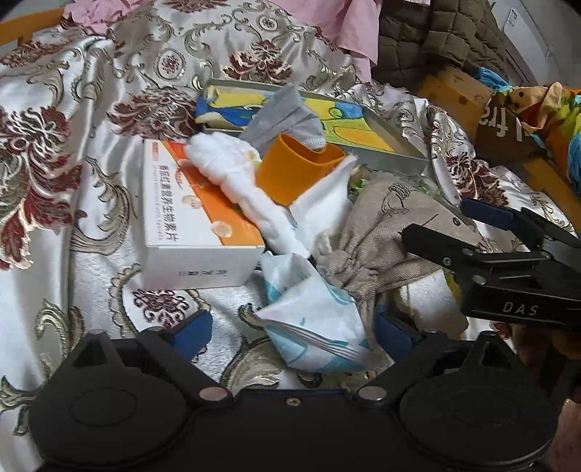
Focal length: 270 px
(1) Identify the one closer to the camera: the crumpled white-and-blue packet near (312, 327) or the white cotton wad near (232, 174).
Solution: the crumpled white-and-blue packet
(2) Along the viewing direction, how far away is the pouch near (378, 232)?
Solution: around 179 mm
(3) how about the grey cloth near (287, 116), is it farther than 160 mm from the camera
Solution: yep
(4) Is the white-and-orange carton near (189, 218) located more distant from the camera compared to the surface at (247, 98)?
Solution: nope
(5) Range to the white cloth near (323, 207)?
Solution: around 211 mm
